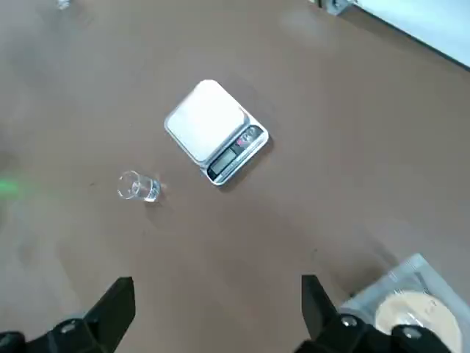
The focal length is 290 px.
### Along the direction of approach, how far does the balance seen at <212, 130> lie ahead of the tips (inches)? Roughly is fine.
Approx. 17in

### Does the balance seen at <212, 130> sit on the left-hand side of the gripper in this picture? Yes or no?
Yes

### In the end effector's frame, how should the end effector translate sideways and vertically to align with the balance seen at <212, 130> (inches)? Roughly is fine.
Left: 2in; up: 4in

